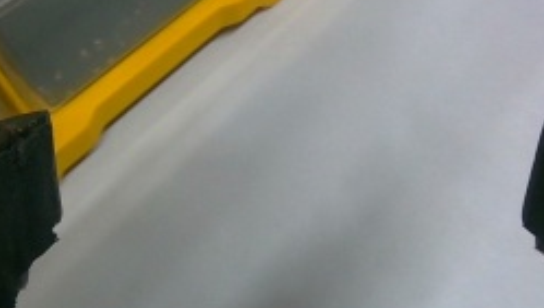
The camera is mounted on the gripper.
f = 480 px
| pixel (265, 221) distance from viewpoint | 195 mm |
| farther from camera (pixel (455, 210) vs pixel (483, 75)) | Pixel (483, 75) |
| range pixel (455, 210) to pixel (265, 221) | 78 mm |
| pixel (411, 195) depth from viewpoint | 202 mm |
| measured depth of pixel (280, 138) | 213 mm |
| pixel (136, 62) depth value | 203 mm |
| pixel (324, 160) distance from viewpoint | 209 mm |
